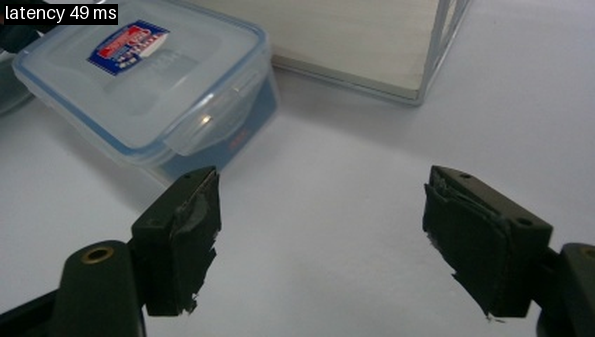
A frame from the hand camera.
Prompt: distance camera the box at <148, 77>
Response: about 19.9 cm

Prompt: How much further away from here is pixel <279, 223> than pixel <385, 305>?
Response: about 3.6 cm

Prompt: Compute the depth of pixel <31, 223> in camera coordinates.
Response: about 24.0 cm

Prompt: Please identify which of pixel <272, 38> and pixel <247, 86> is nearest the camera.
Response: pixel <247, 86>

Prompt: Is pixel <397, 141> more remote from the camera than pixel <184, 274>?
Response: yes

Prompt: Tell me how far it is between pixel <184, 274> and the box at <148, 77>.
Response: about 16.9 cm

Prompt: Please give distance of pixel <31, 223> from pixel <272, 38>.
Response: about 25.4 cm

